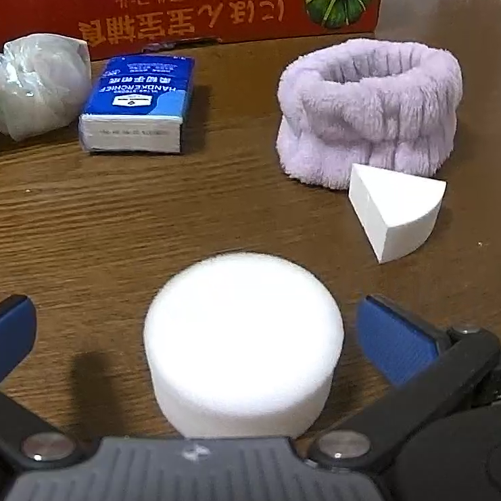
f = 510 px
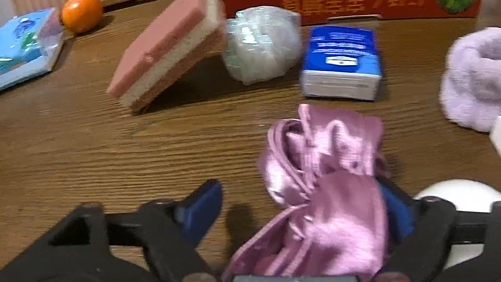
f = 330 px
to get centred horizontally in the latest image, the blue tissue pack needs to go left.
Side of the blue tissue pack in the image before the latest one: left.
